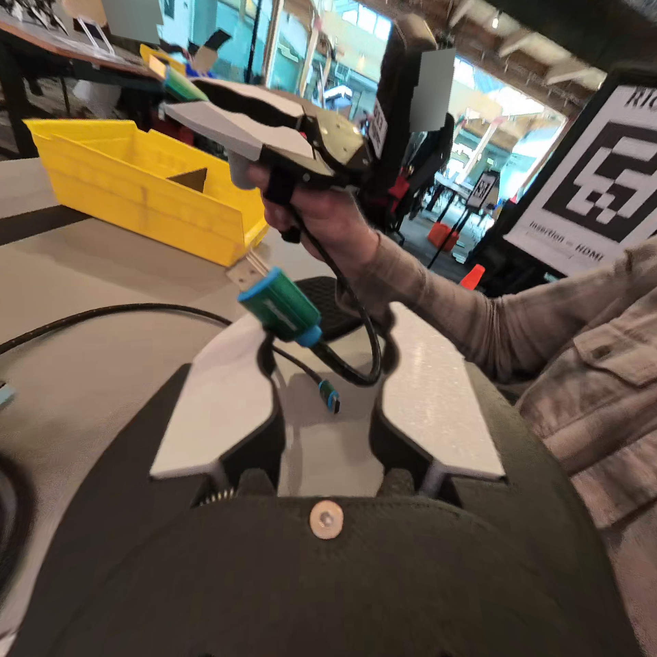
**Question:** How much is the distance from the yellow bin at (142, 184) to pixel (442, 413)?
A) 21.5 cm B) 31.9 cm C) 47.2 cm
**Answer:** C

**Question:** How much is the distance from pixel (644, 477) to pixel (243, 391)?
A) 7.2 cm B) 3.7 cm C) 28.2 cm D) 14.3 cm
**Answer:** C

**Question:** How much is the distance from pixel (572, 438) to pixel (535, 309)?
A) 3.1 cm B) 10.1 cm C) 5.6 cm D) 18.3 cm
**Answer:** D

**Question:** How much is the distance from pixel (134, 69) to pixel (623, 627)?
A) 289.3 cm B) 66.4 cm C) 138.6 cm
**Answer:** A

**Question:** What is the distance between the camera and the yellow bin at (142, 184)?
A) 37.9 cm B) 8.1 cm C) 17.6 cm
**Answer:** A

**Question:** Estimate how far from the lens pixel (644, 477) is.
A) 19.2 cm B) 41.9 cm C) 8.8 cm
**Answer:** A

